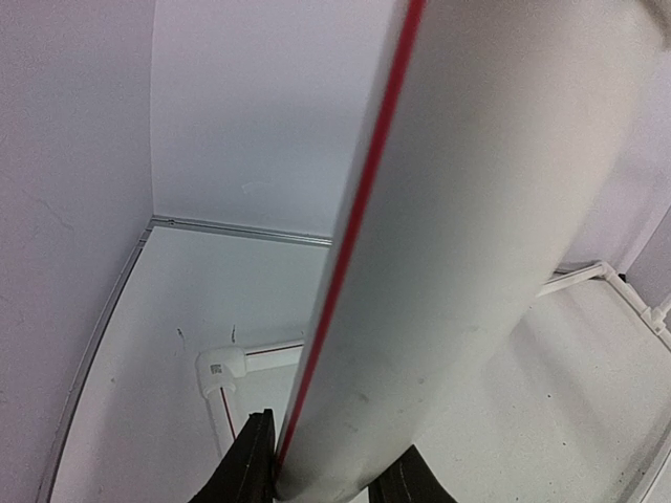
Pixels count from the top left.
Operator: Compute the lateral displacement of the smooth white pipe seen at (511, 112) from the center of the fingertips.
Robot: 2.0 cm right
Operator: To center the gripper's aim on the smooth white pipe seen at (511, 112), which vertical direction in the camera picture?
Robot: Up
